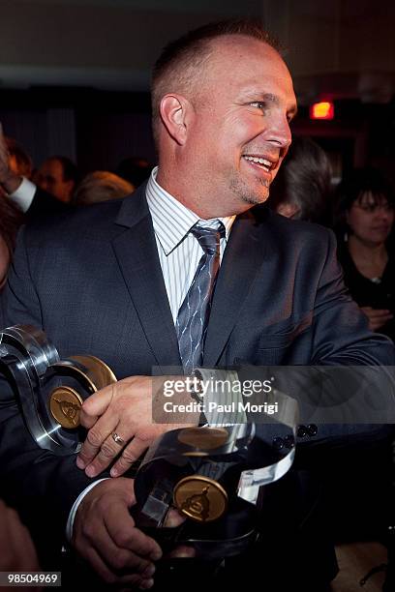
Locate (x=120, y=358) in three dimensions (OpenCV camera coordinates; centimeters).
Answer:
(-11, 9, 93)

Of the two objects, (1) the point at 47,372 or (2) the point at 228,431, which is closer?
(2) the point at 228,431

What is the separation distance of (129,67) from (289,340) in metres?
5.73

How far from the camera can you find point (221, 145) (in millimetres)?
1005

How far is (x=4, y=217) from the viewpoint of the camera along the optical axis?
4.73 ft

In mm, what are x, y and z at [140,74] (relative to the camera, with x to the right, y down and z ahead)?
(-568, -2228, 6438)

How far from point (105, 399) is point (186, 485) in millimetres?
167

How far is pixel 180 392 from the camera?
0.60 metres

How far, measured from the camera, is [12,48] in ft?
19.5

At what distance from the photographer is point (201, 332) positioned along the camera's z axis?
3.09 feet

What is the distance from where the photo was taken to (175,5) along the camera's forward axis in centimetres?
568

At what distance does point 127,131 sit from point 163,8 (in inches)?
93.2

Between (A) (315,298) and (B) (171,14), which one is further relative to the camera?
(B) (171,14)

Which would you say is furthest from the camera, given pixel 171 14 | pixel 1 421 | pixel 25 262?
pixel 171 14

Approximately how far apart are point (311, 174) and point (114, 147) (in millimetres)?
6721

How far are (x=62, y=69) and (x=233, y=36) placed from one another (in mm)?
5710

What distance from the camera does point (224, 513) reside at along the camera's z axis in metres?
0.55

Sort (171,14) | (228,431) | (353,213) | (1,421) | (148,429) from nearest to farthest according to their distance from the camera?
(228,431), (148,429), (1,421), (353,213), (171,14)

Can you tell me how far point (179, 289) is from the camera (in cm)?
99

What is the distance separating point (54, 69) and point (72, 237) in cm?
576

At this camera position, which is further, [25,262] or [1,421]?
[25,262]

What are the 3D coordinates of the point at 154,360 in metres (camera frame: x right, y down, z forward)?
(-0.06, 0.09, 0.92)

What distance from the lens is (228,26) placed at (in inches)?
40.5
